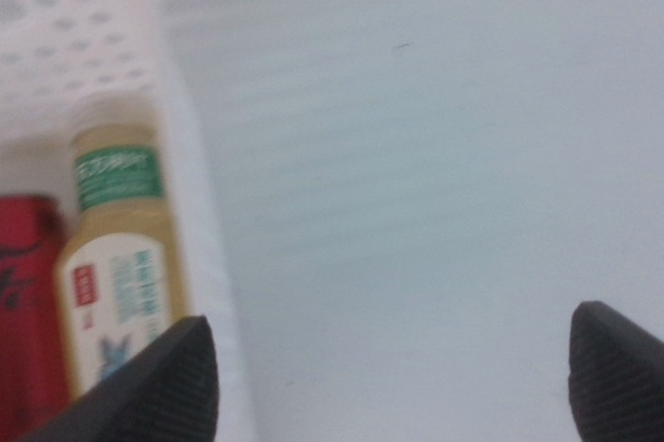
**From the image, estimate how long the green label really is. Roughly is fine.**
I make the green label about 0.04 m.

**please estimate depth for the pale-yellow tea bottle
Roughly is fine.**
About 0.27 m.

**depth from camera for the red soda can
Roughly is fine.**
Its depth is about 0.26 m.

